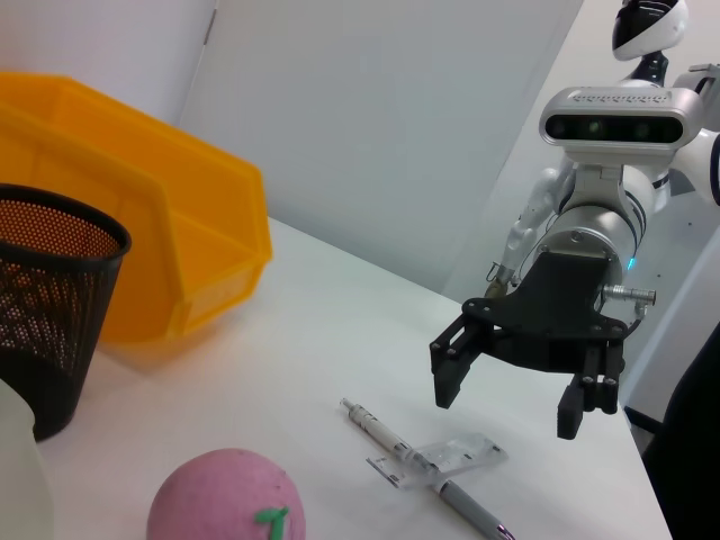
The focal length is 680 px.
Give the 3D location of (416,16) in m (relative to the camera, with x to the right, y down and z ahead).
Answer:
(0.074, -0.295, 0.791)

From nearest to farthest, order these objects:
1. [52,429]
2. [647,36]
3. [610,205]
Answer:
[52,429] → [610,205] → [647,36]

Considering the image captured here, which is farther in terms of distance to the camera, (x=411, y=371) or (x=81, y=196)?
(x=411, y=371)

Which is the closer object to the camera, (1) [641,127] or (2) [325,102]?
(1) [641,127]

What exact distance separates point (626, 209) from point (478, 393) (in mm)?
215

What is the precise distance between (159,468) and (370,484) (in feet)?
0.422

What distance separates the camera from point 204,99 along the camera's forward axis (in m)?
0.856

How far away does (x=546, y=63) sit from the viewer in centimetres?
78.1

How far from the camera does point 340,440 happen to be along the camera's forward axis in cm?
44.6

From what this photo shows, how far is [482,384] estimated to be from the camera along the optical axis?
0.624m

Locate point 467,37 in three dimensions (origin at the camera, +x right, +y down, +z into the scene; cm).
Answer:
(13.1, -26.9, 78.8)

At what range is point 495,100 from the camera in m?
0.799

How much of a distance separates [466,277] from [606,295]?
79.58 inches

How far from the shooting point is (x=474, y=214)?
2.738ft

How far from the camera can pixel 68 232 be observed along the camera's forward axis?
0.368 meters

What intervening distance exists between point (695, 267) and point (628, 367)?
13.08 inches

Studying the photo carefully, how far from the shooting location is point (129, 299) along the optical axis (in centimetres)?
42.2

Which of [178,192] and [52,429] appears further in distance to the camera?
[178,192]

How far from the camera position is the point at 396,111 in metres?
0.820

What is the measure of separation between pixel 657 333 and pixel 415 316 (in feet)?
4.755

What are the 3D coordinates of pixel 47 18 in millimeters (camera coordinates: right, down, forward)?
(-239, -200, 543)

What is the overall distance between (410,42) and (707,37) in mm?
1690

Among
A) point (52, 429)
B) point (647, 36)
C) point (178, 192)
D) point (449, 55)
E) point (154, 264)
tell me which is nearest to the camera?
point (52, 429)
